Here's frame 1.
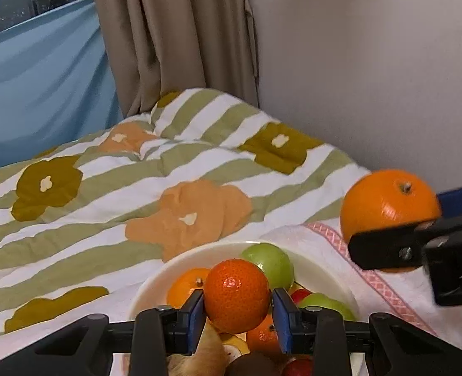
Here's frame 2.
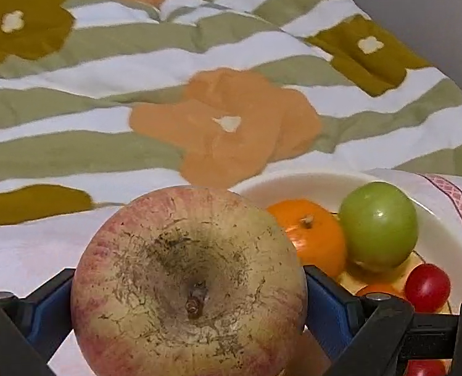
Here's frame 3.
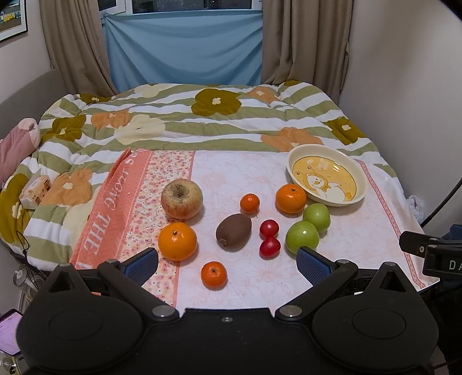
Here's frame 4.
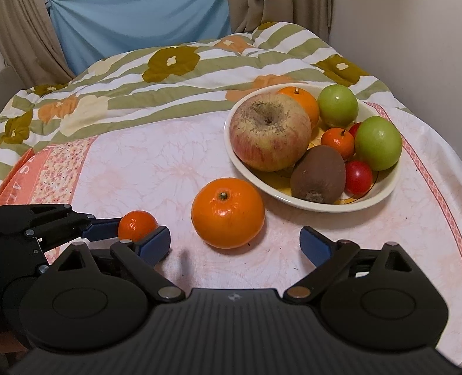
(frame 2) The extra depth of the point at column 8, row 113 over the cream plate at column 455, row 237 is 36 cm.
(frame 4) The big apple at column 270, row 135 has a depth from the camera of 16 cm.
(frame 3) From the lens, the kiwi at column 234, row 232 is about 34 cm away.
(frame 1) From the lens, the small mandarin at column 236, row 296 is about 13 cm away.
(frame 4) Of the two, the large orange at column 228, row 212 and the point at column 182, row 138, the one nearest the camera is the large orange at column 228, row 212.
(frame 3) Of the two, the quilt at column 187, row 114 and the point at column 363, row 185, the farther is the quilt at column 187, row 114.
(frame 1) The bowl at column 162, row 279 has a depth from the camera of 28 cm.
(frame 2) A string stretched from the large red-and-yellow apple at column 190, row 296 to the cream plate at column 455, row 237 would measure 23 cm.
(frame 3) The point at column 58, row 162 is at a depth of 74 cm.
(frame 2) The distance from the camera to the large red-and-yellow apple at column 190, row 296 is 12 cm.
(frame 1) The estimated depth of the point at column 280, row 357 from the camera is 21 cm.
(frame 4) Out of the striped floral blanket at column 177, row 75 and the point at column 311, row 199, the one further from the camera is the striped floral blanket at column 177, row 75.
